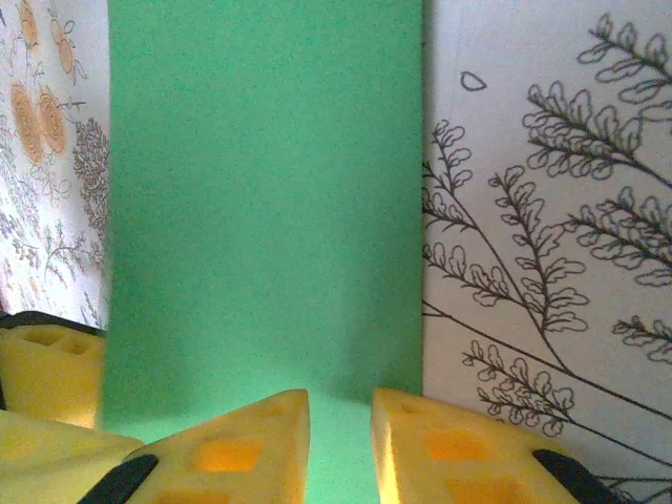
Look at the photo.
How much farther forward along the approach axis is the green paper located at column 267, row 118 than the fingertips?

Roughly 25 mm.

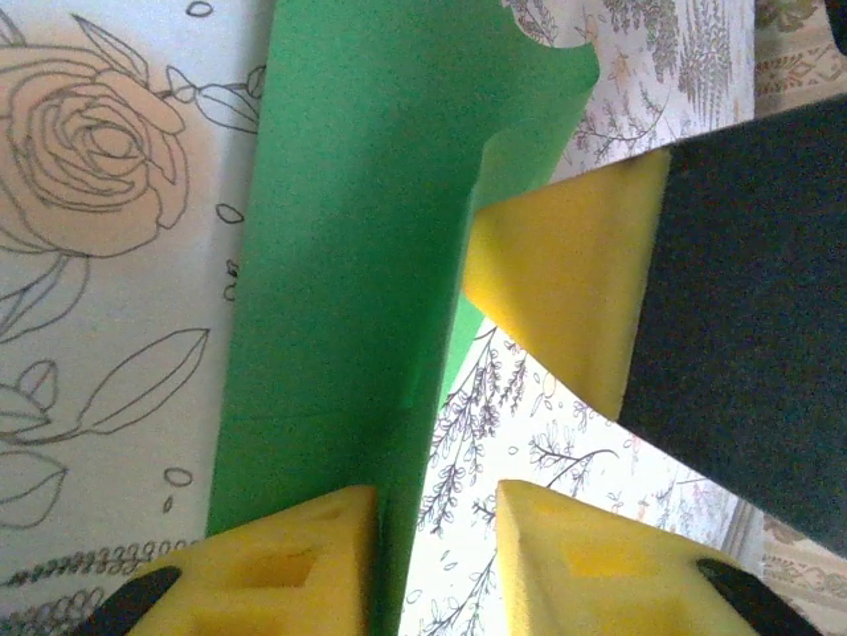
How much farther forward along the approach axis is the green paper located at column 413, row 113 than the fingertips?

Roughly 46 mm.

